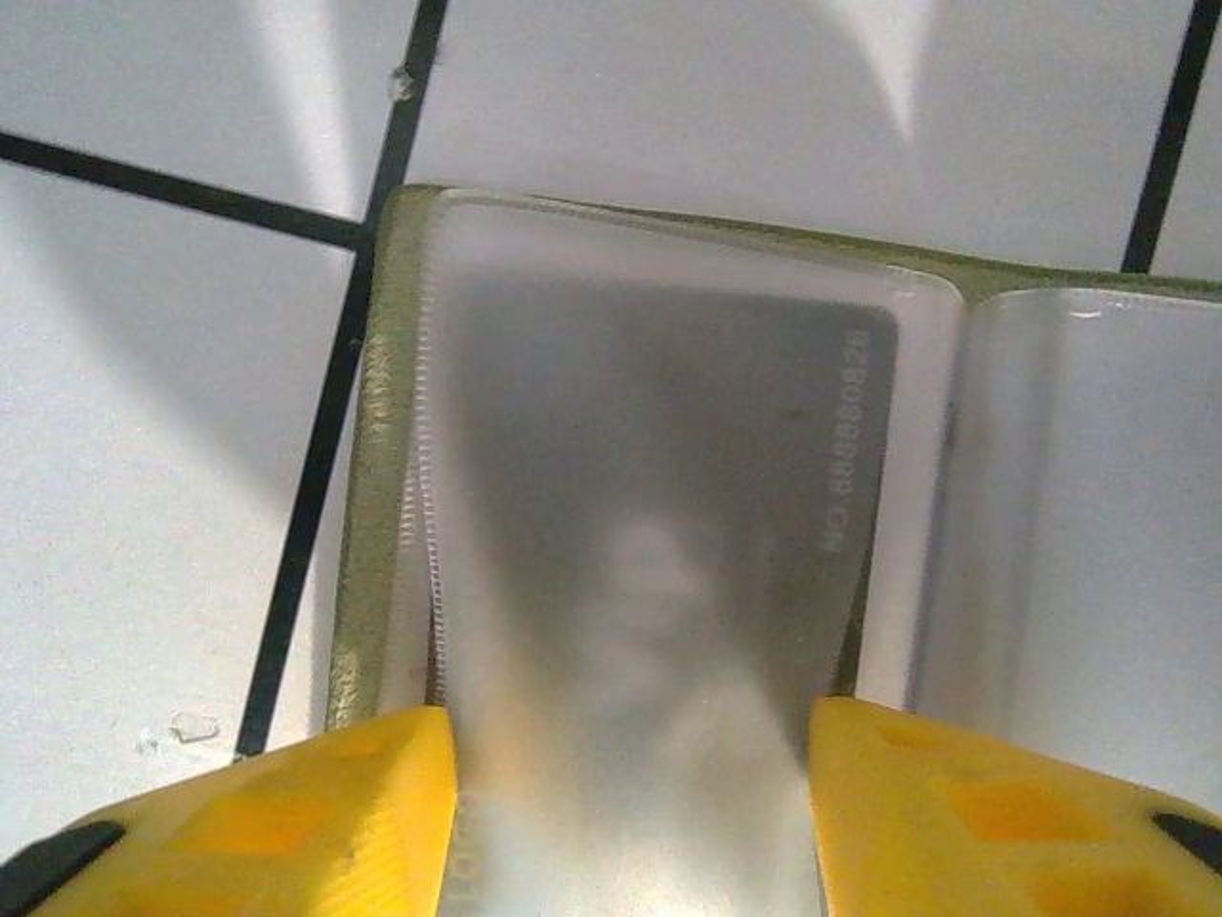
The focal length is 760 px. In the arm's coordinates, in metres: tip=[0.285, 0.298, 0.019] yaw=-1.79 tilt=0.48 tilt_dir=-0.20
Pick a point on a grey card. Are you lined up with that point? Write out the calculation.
Grey card: at (652, 553)
Spot straight below the gripper: (627, 740)
Error right in the image ≈ 0.003 m
Error up in the image ≈ 0.023 m
Image right, in the arm's axes = (cos(yaw), sin(yaw)) = (cos(-1.79), sin(-1.79)) = (-0.217, -0.976)
Image up, in the arm's axes = (-sin(yaw), cos(yaw)) = (0.976, -0.217)
Move = error right × image right + error up × image up = 0.003 × (-0.217, -0.976) + 0.023 × (0.976, -0.217) = (0.022, -0.008) m
Goal = tip + move = (0.285, 0.298) + (0.022, -0.008) = (0.307, 0.290) m
Length of the move = √(0.022² + (-0.008)²) = 0.023 m
Lined up (within 0.02 m)? 0.023 ≥ 0.02, so no
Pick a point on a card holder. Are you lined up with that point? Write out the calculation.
Card holder: at (363, 575)
Spot straight below the gripper: (627, 740)
Error right in the image ≈ -0.034 m
Error up in the image ≈ 0.021 m
Image right, in the arm's axes = (cos(yaw), sin(yaw)) = (cos(-1.79), sin(-1.79)) = (-0.217, -0.976)
Image up, in the arm's axes = (-sin(yaw), cos(yaw)) = (0.976, -0.217)
Move = error right × image right + error up × image up = -0.034 × (-0.217, -0.976) + 0.021 × (0.976, -0.217) = (0.028, 0.029) m
Goal = tip + move = (0.285, 0.298) + (0.028, 0.029) = (0.313, 0.327) m
Length of the move = √(0.028² + 0.029²) = 0.040 m
Lined up (within 0.02 m)? 0.040 ≥ 0.02, so no
